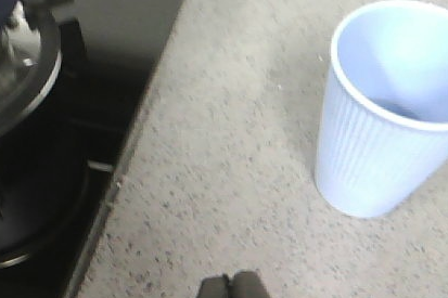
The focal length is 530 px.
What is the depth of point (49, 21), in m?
0.376
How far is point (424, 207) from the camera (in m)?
0.332
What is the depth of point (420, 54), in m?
0.287
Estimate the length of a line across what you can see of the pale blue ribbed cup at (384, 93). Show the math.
Actual size ≈ 7.9 cm
Endpoints: (333, 38), (445, 158)
Size in the image = √((445 - 333)² + (158 - 38)²) = 164 px
